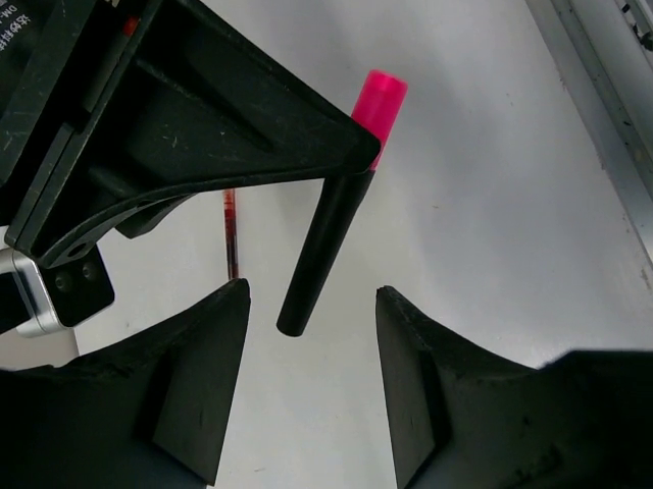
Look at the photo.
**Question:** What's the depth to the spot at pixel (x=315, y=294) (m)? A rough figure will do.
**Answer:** roughly 0.16 m

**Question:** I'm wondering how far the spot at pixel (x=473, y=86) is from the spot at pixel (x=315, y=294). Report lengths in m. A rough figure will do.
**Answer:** roughly 0.22 m

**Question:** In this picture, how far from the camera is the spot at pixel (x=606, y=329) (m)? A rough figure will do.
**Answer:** roughly 0.26 m

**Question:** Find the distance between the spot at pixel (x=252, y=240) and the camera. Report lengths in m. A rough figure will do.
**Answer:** roughly 0.41 m

